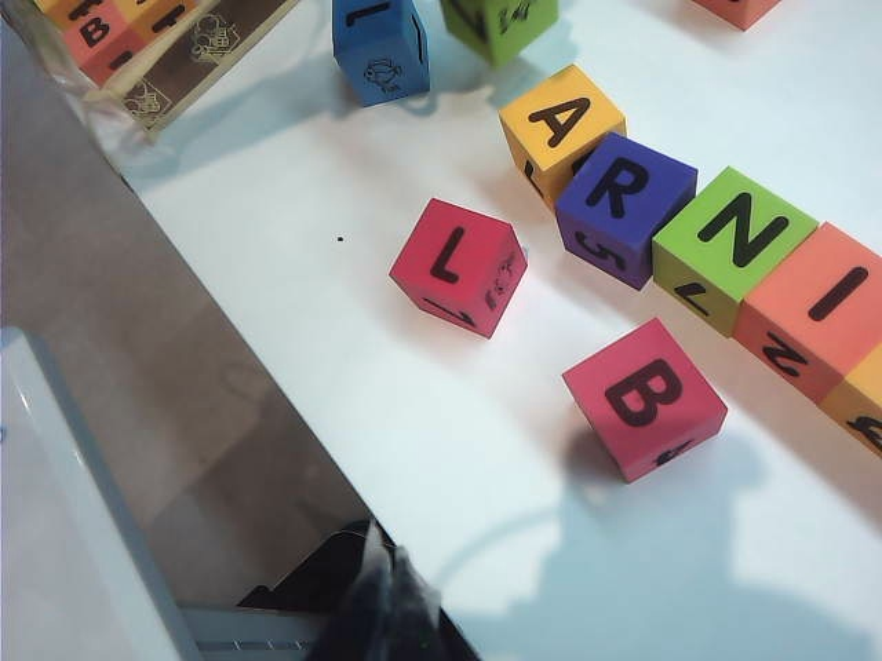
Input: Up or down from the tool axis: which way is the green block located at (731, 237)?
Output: down
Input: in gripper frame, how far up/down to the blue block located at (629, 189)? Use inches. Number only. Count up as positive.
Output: -0.9
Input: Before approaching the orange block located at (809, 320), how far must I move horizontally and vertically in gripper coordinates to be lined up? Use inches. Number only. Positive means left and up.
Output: -6.2, -2.1
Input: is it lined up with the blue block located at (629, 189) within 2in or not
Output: no
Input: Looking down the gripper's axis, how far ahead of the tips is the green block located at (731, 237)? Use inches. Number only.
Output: 8.2
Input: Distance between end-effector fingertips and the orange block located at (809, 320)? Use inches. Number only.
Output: 9.3
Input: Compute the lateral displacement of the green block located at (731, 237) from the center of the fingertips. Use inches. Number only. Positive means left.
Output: -5.2
